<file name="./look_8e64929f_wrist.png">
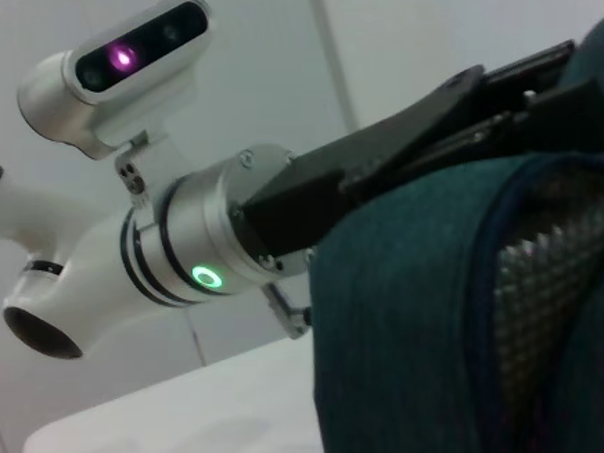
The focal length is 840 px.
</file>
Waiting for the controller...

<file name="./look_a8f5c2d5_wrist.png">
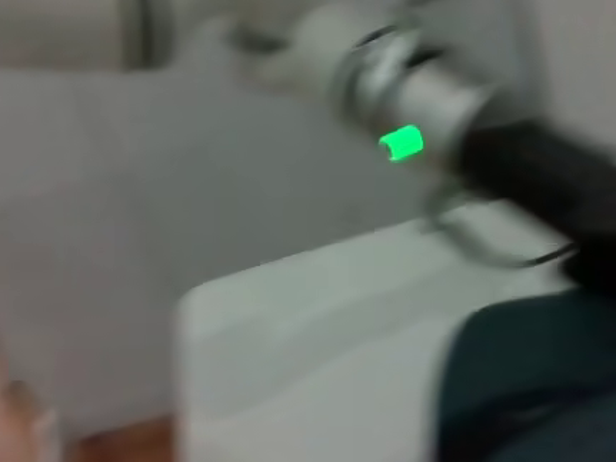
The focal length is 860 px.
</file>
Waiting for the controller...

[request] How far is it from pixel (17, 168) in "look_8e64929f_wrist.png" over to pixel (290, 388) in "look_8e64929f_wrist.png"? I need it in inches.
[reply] 25.8
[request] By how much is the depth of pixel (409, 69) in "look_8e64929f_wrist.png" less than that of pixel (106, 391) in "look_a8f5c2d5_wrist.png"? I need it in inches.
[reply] 17.4
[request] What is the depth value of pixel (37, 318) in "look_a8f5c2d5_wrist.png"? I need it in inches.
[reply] 54.6
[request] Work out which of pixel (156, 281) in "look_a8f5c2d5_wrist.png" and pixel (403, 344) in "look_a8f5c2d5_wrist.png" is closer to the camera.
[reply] pixel (403, 344) in "look_a8f5c2d5_wrist.png"
